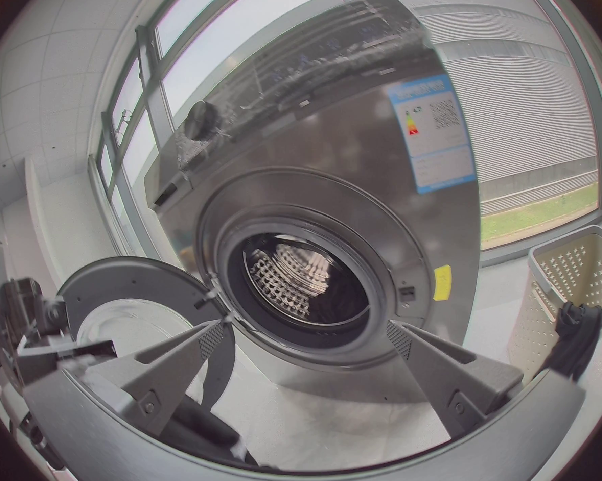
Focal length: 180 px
Checking: how far is the spot at x=177, y=242 from my camera right now?
Answer: 36.9 cm
closest to cam between the spot at x=278, y=100 and the spot at x=287, y=328?
Answer: The spot at x=278, y=100
which one closer to camera, the spot at x=298, y=205 or the spot at x=214, y=270?
Answer: The spot at x=298, y=205
Q: distance between the spot at x=287, y=328 and the spot at x=298, y=205?
Answer: 33.3 cm
